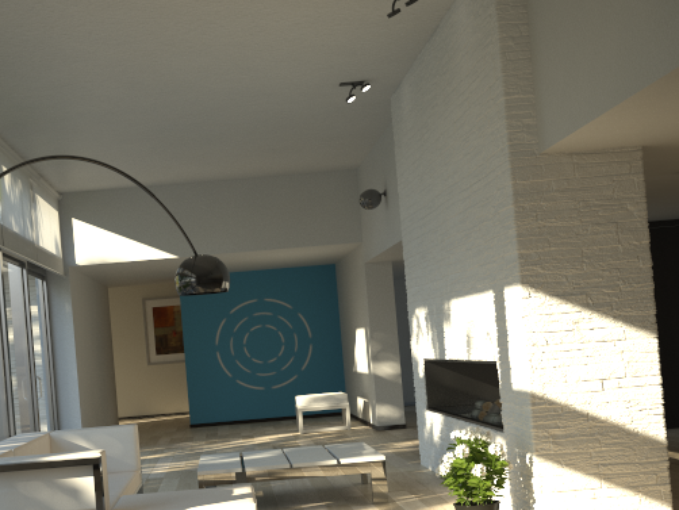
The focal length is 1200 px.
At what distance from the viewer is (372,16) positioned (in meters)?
7.58

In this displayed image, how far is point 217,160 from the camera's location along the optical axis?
1249 cm

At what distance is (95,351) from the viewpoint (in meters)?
15.8

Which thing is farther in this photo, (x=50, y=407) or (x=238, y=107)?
(x=50, y=407)

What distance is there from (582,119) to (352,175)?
8.53 metres

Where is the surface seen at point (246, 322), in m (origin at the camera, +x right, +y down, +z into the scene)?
(-1.34, 0.98, 17.30)

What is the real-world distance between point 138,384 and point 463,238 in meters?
14.1

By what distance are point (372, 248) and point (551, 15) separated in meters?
7.31

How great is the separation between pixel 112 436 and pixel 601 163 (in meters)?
3.28

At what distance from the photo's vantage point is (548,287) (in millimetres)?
6348

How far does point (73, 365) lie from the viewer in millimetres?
13631

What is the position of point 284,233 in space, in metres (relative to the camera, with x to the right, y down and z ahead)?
(-0.64, -0.25, 13.99)

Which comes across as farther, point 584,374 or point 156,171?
point 156,171

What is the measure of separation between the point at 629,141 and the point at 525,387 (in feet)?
4.44

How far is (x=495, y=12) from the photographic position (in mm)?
6448

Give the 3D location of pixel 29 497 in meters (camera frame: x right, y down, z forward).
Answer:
(-1.40, 1.09, 5.26)

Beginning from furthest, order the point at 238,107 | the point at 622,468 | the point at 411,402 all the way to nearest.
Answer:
1. the point at 411,402
2. the point at 238,107
3. the point at 622,468

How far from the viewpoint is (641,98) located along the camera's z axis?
199 inches

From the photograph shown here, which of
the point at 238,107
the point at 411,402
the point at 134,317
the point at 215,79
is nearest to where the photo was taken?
the point at 215,79

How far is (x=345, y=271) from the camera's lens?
53.0ft

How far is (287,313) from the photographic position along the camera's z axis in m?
17.4

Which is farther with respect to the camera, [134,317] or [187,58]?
[134,317]

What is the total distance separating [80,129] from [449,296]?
3.77 m
